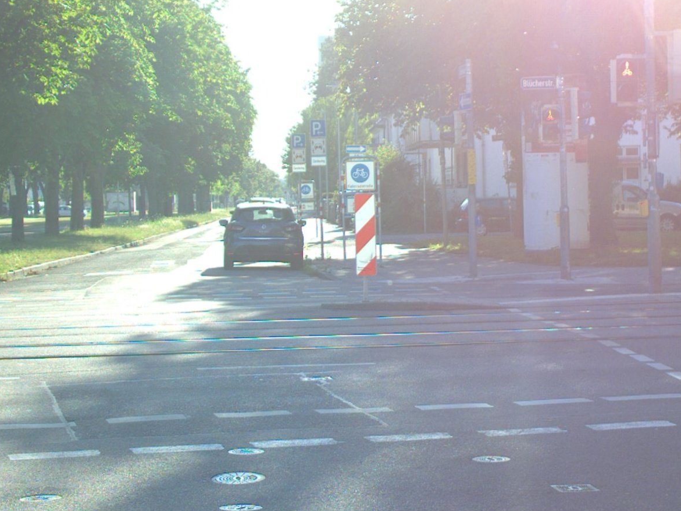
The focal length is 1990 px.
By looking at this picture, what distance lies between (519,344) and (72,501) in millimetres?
8465

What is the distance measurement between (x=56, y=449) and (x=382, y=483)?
8.06ft

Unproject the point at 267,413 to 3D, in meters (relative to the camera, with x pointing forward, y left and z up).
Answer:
(13.42, 0.49, -1.06)

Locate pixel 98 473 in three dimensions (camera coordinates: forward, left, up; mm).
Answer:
(10918, 1325, -1183)

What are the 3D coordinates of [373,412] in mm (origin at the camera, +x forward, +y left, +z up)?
(13434, -219, -1054)

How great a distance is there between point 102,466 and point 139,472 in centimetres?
45

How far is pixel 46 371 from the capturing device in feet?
54.2

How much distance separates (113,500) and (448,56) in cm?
3631

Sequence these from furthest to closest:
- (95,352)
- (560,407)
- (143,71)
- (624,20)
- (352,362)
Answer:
1. (143,71)
2. (624,20)
3. (95,352)
4. (352,362)
5. (560,407)

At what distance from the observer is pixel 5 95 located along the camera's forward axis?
60.1 m

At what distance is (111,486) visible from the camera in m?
10.5

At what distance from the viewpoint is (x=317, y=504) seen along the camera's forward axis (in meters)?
9.94

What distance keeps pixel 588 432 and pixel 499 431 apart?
543 millimetres

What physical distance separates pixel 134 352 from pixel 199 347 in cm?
73

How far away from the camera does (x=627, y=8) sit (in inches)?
1548

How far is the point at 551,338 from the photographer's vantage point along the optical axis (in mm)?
18755

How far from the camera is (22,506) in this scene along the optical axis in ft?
32.9

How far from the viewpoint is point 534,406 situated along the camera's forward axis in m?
13.7

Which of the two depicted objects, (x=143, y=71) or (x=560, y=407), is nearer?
(x=560, y=407)

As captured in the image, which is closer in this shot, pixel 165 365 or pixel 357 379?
pixel 357 379

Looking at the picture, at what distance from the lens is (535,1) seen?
36.9 meters

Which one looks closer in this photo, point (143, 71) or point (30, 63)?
point (30, 63)

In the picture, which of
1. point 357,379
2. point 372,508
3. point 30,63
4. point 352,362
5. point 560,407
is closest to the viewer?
point 372,508
